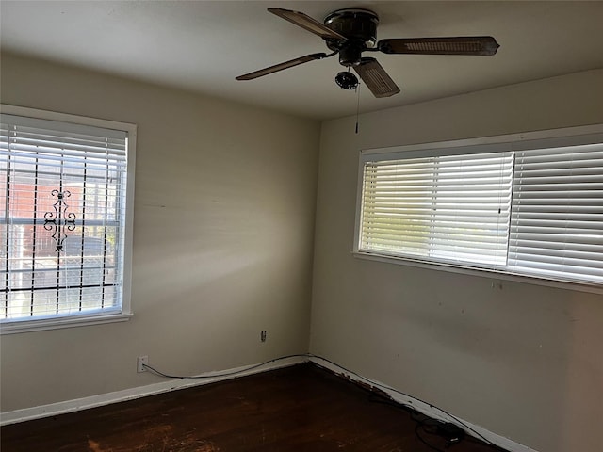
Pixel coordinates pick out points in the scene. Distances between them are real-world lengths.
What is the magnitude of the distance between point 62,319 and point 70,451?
0.84 meters

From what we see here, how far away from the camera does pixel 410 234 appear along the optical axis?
345 cm

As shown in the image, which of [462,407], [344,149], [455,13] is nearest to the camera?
[455,13]

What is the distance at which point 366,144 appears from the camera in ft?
12.4

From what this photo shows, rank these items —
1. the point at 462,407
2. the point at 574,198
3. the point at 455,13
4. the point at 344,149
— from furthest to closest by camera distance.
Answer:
the point at 344,149 > the point at 462,407 > the point at 574,198 > the point at 455,13

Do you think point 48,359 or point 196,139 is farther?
point 196,139

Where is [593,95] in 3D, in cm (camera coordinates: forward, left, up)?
(250, -168, 75)

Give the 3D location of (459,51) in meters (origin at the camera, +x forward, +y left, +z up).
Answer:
(1.70, -0.62, 0.69)

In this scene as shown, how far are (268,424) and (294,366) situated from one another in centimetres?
118

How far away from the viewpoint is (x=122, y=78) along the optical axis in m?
3.11

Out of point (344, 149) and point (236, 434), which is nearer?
point (236, 434)

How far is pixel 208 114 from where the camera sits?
139 inches

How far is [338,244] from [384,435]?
1.69 m

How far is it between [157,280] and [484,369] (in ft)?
8.07

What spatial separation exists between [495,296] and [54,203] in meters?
3.02

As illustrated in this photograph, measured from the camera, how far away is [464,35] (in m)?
2.13

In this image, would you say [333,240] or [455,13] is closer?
[455,13]

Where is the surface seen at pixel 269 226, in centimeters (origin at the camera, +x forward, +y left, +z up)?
(398, 29, 0)

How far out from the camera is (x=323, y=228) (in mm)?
4223

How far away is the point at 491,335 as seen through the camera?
9.58 feet

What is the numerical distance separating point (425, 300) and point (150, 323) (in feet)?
6.96

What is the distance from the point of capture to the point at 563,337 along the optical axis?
2.61m

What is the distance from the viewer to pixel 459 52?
1.71 m
